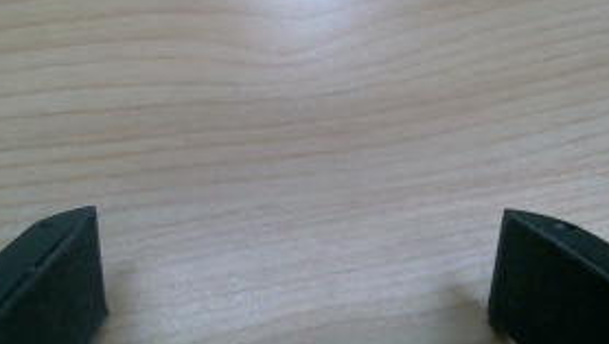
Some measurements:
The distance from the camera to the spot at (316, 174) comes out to 12 cm.
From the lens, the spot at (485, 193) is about 12 cm away.
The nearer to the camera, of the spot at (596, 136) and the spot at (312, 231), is the spot at (312, 231).
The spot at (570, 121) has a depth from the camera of 13 cm.
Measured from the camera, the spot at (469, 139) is 13 cm away.
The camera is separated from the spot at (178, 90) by 13 cm.
